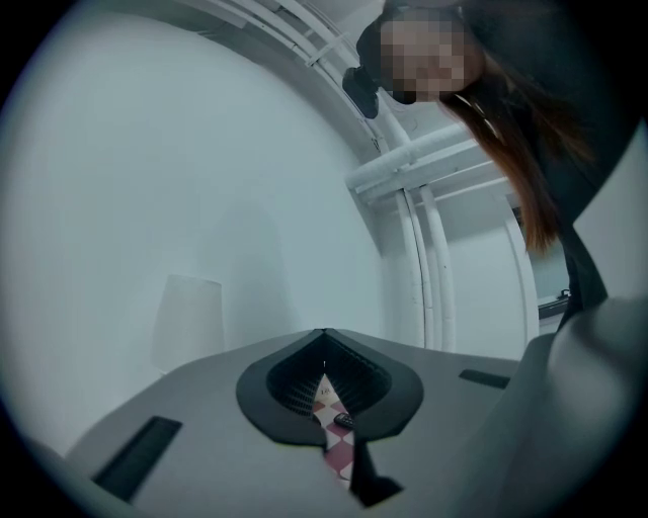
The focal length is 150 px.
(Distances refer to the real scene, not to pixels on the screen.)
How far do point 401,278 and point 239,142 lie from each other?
1.343 m

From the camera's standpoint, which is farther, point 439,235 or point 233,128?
point 439,235

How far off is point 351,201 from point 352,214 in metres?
0.119

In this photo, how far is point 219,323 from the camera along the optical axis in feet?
0.850

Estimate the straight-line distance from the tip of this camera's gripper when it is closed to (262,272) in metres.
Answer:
0.440

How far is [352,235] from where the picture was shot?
1.003 metres

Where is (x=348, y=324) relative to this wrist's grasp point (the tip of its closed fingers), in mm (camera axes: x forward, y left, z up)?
(684, -132, -310)

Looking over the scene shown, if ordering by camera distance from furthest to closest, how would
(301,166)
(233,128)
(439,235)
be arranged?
(439,235), (301,166), (233,128)

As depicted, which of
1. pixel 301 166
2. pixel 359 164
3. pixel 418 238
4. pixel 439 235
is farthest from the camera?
pixel 359 164

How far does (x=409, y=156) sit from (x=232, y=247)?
1.102 meters

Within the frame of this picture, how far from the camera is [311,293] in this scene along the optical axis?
639 mm

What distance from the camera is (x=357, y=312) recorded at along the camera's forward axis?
34.62 inches

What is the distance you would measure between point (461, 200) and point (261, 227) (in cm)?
140.8

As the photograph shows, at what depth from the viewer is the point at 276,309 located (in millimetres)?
507

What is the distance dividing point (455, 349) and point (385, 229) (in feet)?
3.563

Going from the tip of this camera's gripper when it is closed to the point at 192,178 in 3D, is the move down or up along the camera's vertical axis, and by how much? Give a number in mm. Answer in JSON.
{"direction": "up", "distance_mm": 301}

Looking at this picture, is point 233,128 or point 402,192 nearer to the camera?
point 233,128

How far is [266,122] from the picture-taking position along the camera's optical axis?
611 millimetres

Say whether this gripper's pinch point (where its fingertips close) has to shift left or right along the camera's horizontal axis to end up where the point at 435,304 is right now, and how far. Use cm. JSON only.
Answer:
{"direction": "right", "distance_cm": 68.1}

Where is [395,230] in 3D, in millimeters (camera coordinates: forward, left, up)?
(1291, -650, 255)

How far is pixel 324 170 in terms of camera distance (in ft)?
2.968

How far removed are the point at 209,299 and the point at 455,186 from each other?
1632 millimetres

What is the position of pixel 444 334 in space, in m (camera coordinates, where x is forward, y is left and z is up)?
(0.660, -0.671, -0.421)

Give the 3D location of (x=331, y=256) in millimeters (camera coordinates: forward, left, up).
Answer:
(787, -43, 10)

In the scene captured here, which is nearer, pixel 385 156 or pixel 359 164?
pixel 385 156

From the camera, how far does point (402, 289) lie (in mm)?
1121

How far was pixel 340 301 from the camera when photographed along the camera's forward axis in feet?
2.541
